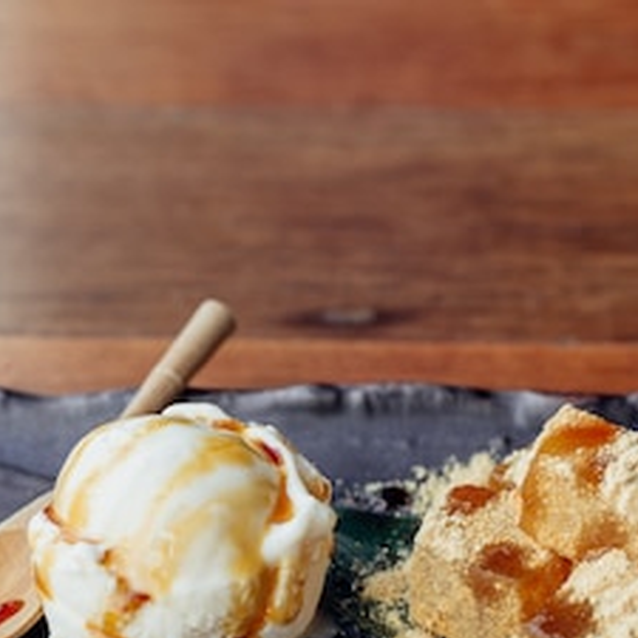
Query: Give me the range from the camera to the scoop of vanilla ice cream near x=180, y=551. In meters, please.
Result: around 0.481 m
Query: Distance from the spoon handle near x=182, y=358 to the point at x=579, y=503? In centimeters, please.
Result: around 10.2 cm
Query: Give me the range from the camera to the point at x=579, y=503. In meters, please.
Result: around 0.481 m
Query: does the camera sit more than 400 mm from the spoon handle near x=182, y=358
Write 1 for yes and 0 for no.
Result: 1
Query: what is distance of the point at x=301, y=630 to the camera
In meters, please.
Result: around 0.494 m
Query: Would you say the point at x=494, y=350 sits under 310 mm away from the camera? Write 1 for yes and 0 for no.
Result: 0
